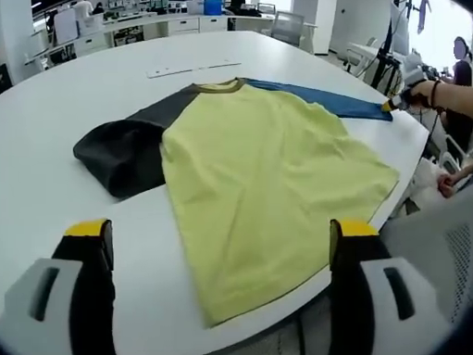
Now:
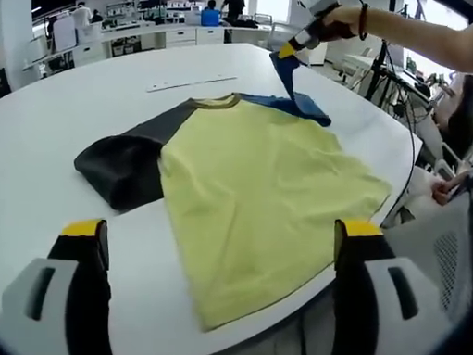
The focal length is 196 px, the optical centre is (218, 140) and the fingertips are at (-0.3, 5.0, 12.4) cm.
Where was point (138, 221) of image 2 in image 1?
[139, 209]
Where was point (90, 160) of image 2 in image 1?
[89, 147]
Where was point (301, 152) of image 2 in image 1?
[307, 135]
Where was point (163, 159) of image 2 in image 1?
[165, 144]
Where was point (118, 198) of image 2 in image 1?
[117, 185]
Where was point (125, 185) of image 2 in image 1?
[124, 171]
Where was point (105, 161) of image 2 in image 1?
[104, 147]
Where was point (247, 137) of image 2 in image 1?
[252, 121]
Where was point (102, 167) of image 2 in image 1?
[101, 153]
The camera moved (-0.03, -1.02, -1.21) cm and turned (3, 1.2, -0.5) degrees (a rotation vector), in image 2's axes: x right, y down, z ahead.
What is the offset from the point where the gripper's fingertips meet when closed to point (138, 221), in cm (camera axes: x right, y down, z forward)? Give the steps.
In image 1: (139, 209)
Lens distortion: too large to triangulate
Depth by eye ≈ 21.9 cm
Right of the camera ≈ -10.2 cm
Down from the camera ≈ 10.3 cm
Offset = (right, down, depth) − fingertips = (-10.2, 10.3, 21.9) − (-0.3, 5.0, 12.4) = (-9.9, 5.3, 9.5) cm
Would the fingertips close on that exact spot? no
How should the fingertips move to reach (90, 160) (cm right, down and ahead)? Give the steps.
In image 1: (89, 147)
Lens distortion: too large to triangulate
Depth by eye ≈ 27.1 cm
Right of the camera ≈ -21.2 cm
Down from the camera ≈ 3.3 cm
Offset = (right, down, depth) − fingertips = (-21.2, 3.3, 27.1) − (-0.3, 5.0, 12.4) = (-20.9, -1.7, 14.7) cm
Would the fingertips close on that exact spot? no
